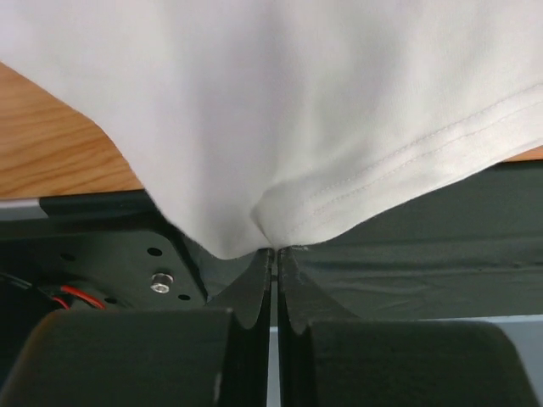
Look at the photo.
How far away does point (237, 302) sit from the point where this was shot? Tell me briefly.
8.1 cm, roughly.
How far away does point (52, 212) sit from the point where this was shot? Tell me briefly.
13.7 cm, roughly.
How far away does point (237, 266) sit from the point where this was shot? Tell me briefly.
16.3 cm, roughly.
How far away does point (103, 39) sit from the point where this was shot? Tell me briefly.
8.8 cm, roughly.
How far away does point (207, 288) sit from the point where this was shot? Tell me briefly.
17.9 cm, roughly.
